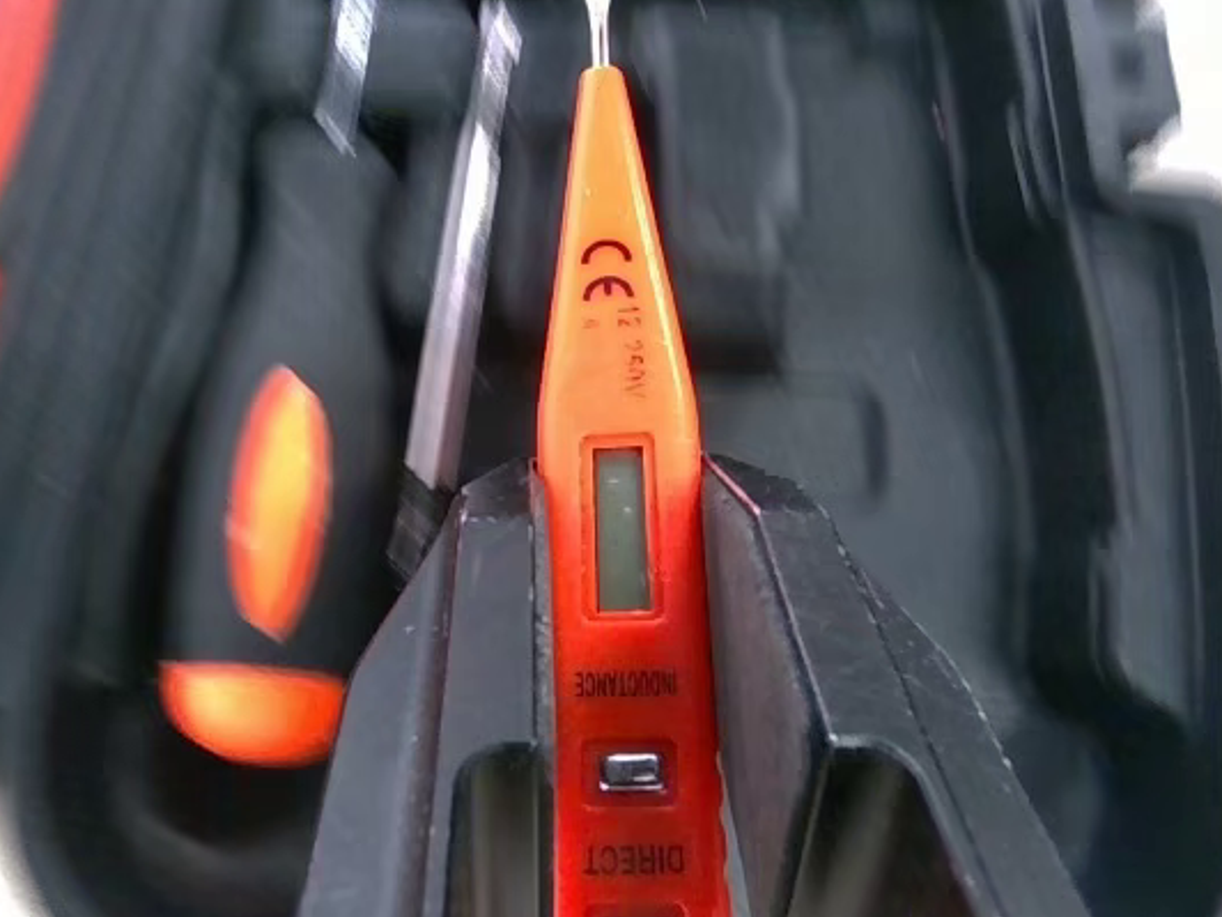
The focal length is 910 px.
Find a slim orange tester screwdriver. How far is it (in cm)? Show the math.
Position in the image: (602, 419)
Endpoints: (536, 467), (701, 461)
Apparent span = sqrt((701 - 536)^2 + (467 - 461)^2) = 165 px
True span: about 1.7 cm
Depth = focal length * true span / apparent span = 910 * 1.7 / 165 = 9.4 cm
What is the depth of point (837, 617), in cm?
6.7
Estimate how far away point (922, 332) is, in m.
0.133
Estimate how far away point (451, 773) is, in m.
0.057
